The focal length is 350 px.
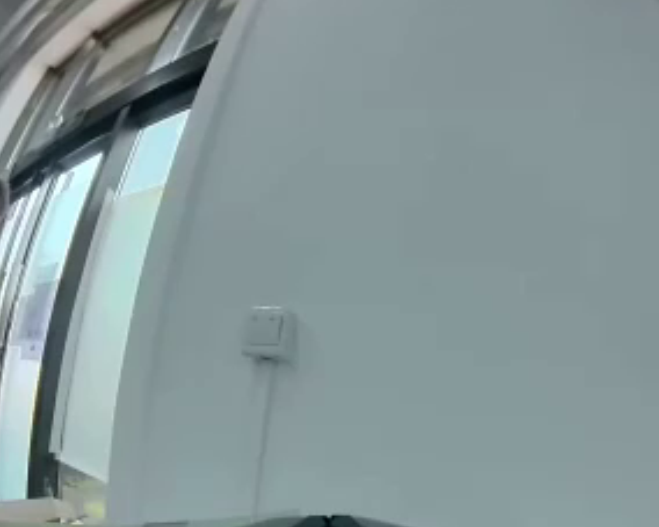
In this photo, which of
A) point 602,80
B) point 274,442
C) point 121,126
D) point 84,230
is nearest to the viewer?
point 274,442

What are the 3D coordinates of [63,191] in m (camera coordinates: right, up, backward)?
(-1.609, 0.507, -1.888)

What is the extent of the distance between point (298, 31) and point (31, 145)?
322.4 cm

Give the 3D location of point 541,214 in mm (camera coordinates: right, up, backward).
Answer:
(336, 89, -520)

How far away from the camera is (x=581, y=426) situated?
379 millimetres

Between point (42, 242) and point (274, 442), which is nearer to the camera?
point (274, 442)

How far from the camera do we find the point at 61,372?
1.246 m

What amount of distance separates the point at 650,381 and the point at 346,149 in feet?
2.152

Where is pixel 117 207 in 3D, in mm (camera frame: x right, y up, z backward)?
(-1002, 298, -1553)

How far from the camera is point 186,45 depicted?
6.737ft

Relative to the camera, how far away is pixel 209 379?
0.618 m

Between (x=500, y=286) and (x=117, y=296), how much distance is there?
1.374m

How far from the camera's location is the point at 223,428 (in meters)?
0.567

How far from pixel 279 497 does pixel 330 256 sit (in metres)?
0.424

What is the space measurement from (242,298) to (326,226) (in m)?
0.209

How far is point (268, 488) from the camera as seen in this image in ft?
1.618

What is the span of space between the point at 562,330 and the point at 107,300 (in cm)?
153.2

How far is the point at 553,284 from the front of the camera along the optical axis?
18.58 inches

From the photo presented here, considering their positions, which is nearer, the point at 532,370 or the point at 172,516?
the point at 532,370

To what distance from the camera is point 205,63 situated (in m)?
1.555

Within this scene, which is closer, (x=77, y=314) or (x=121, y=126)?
(x=77, y=314)

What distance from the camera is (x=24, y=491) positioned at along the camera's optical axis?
1.130m

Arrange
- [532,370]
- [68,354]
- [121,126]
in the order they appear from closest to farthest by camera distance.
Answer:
1. [532,370]
2. [68,354]
3. [121,126]
